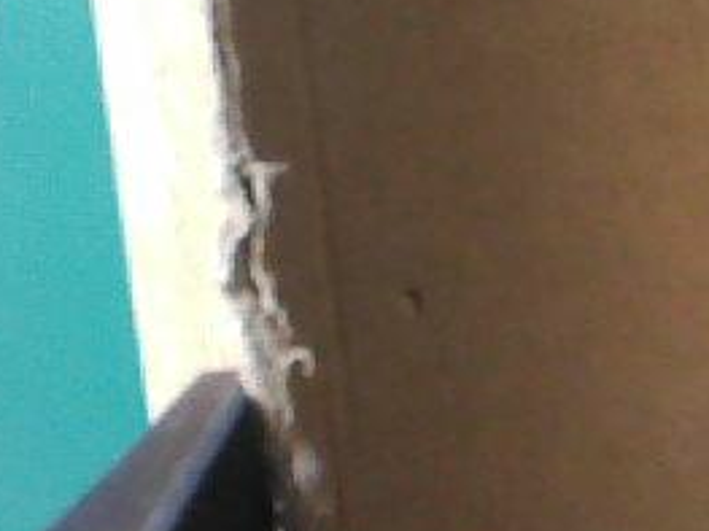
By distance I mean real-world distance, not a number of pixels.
Prompt: How far is it from the spot at pixel x=165, y=481 over to the spot at pixel x=233, y=419? Use a full sentence.
Response: Taking depth into account, the spot at pixel x=165, y=481 and the spot at pixel x=233, y=419 are 1.1 centimetres apart.

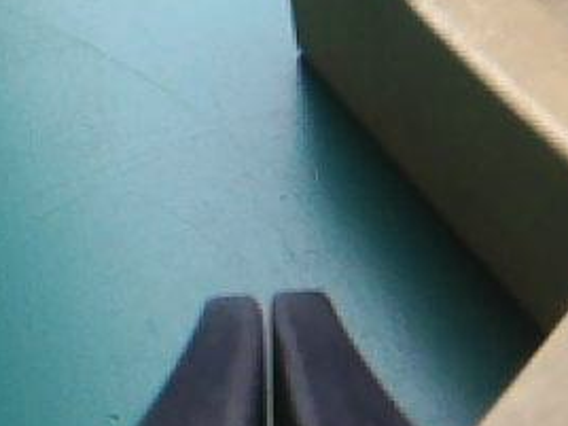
Prompt: How far is it from the spot at pixel x=143, y=49 over to the spot at pixel x=507, y=104? Use a full sentence.
Response: Taking depth into account, the spot at pixel x=143, y=49 and the spot at pixel x=507, y=104 are 19.7 centimetres apart.

